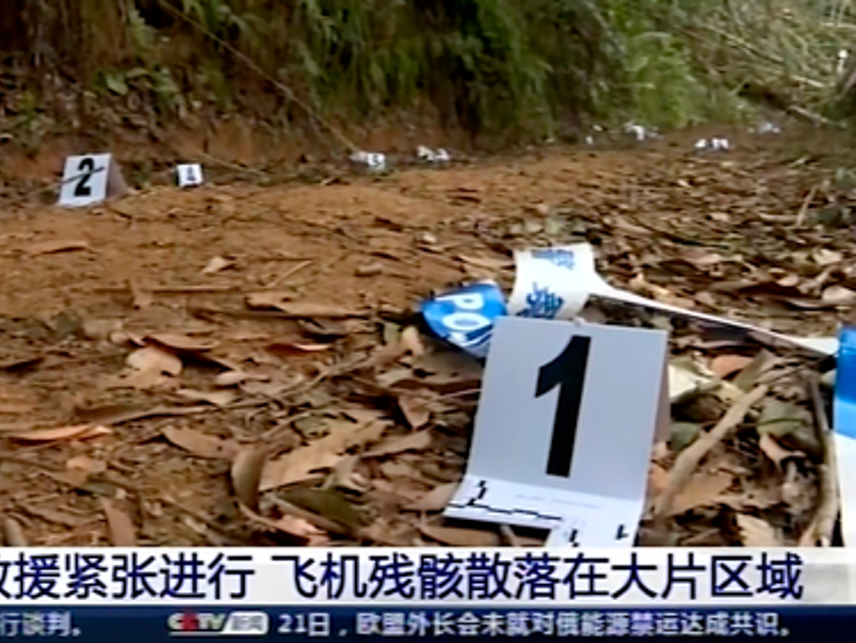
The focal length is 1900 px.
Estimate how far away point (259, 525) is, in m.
1.48
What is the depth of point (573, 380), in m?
1.49
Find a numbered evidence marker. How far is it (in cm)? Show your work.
Location: (566, 431)
Opposite edges: (534, 527), (600, 326)
Apparent size = √((600 − 534)² + (527 − 326)²) = 212 px
Real size ≈ 16.5 cm
Depth = focal length × real size ÷ apparent size = 1900 × 16.5 ÷ 212 = 147.9 cm
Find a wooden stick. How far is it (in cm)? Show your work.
Location: (825, 477)
Opposite edges: (818, 376), (825, 545)
Apparent size = √((825 − 818)² + (545 − 376)²) = 169 px
Real size ≈ 13.2 cm
Depth = focal length × real size ÷ apparent size = 1900 × 13.2 ÷ 169 = 148.4 cm
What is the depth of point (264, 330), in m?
1.74
